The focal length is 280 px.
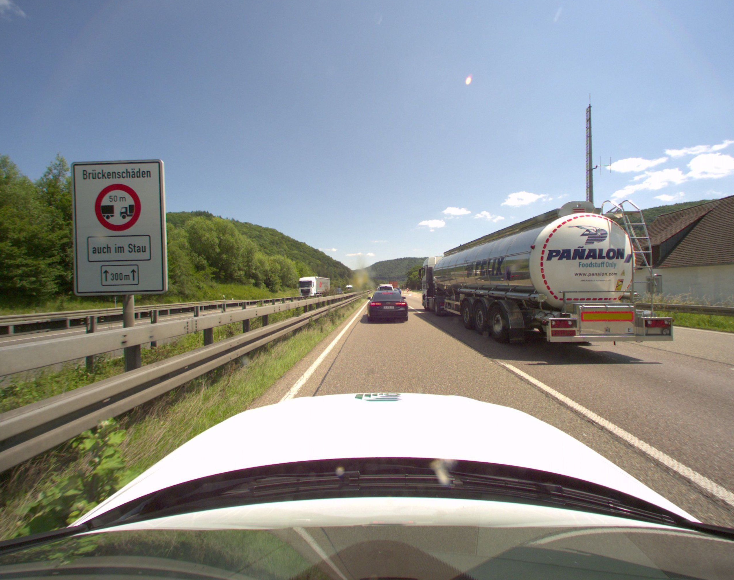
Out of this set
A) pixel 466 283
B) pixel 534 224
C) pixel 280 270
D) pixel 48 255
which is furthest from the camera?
pixel 280 270

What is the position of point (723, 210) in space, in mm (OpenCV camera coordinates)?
(21756, -4793, 16465)

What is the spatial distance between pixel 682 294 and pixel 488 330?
58.7 ft

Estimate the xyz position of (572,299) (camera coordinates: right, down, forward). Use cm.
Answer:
(423, 20, 567)

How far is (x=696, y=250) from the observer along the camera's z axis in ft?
52.8

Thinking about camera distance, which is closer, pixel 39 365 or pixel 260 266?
pixel 39 365

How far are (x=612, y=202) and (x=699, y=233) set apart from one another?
62.3ft

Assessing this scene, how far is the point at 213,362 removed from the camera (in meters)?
4.00

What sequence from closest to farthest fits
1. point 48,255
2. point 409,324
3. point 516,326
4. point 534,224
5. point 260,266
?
point 516,326 < point 534,224 < point 409,324 < point 48,255 < point 260,266

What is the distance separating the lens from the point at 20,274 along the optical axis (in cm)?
1903

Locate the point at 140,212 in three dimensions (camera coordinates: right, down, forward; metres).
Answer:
(-3.48, -1.18, 4.39)

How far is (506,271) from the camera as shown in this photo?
24.5ft

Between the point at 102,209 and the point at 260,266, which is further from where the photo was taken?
the point at 260,266

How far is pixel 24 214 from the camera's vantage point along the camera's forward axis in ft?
69.4

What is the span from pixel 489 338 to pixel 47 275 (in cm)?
2939

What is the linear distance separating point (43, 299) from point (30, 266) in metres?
2.47

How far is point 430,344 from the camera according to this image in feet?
25.0

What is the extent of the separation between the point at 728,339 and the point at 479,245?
23.2ft

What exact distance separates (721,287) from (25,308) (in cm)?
4302

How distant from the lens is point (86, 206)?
4425 millimetres

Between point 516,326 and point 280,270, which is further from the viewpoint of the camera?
point 280,270

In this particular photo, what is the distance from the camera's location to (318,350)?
23.0 feet

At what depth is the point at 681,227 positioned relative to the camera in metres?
17.9
